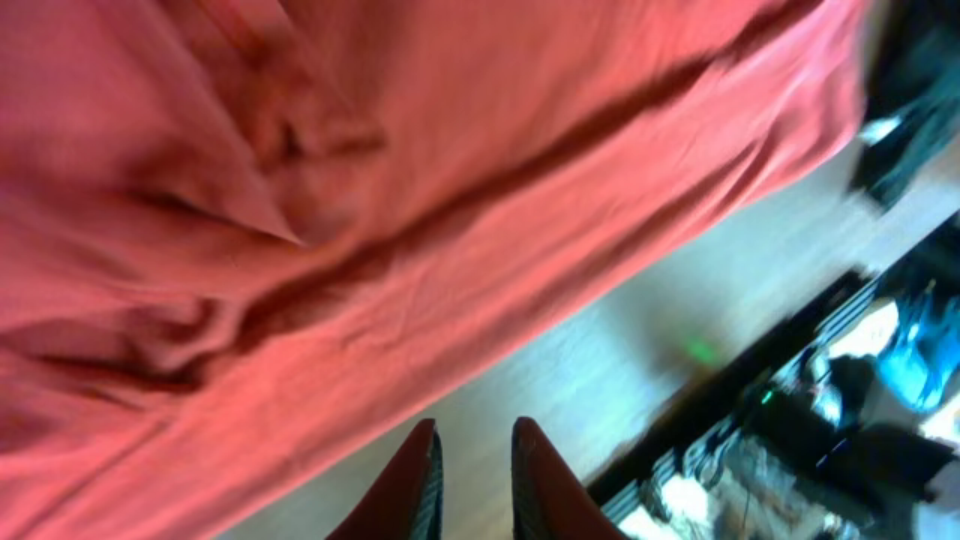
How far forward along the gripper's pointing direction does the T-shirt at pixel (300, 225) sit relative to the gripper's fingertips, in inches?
4.1in
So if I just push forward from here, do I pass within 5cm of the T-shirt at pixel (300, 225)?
No
